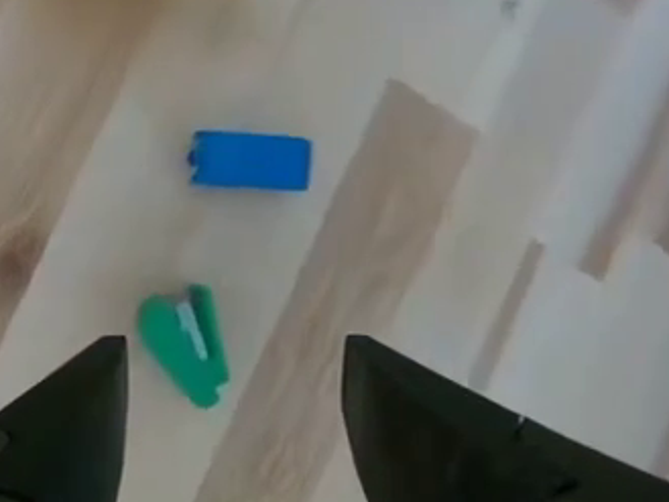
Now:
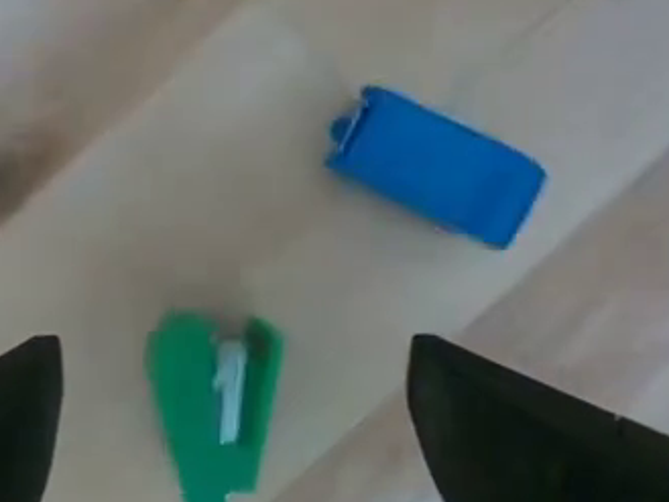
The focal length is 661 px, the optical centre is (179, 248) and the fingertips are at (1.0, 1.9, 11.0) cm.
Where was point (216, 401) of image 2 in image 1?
[187, 339]
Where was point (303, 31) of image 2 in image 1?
[148, 112]
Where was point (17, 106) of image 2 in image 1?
[8, 221]
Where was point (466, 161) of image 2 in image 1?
[266, 152]
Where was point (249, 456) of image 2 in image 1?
[218, 362]
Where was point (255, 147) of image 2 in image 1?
[150, 187]
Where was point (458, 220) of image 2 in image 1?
[275, 185]
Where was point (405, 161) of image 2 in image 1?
[233, 166]
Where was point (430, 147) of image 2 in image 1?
[242, 153]
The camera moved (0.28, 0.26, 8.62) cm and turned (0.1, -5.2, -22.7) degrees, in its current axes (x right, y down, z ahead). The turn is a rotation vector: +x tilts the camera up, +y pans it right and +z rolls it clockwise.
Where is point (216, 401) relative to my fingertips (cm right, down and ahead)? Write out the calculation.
In image 1: (187, 339)
Lens distortion: small
Without the rotation = (187, 339) rotated by (-0.1, 5.2, 22.7) degrees = (209, 348)
Disparity in y = 348 - 401 = -53 px
Pixels from centre = 348 - 248 = 100 px
Depth = (focal length × move down - pixels from centre × move ahead) / disparity = (661 × 0.26 - 100 × 8.62) / (-53) = (171.86 - 862) / (-53) = -690.14 / (-53) = 13.0 cm
Right of the camera = (x - centre x) × depth / focal length = (216 - 179) × 13.0 / 661 = 0.7 cm
Down from the camera = (y - centre y) × depth / focal length = (401 - 248) × 13.0 / 661 = 3.0 cm
From the fingertips = (right, down, depth) - fingertips = (0.7, 3.0, 13.0) - (1.0, 1.9, 11.0) = (-0.3, 1.1, 2.0) cm
Is that point where the fingertips would close? no
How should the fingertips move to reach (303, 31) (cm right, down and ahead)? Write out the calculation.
In image 1: (148, 112)
Lens distortion: small
Without the rotation = (148, 112) rotated by (-0.1, 5.2, 22.7) degrees = (261, 123)
Disparity in y = 123 - 31 = 92 px
Pixels from centre = 123 - 248 = -125 px
Depth = (focal length × move down - pixels from centre × move ahead) / disparity = (661 × 0.26 - (-125) × 8.62) / 92 = (171.86 - (-1077.5)) / 92 = 1249.36 / 92 = 13.6 cm
Right of the camera = (x - centre x) × depth / focal length = (303 - 179) × 13.6 / 661 = 2.6 cm
Down from the camera = (y - centre y) × depth / focal length = (31 - 248) × 13.6 / 661 = -4.5 cm
From the fingertips = (right, down, depth) - fingertips = (2.6, -4.5, 13.6) - (1.0, 1.9, 11.0) = (1.6, -6.4, 2.6) cm
Is that point where the fingertips would close? no
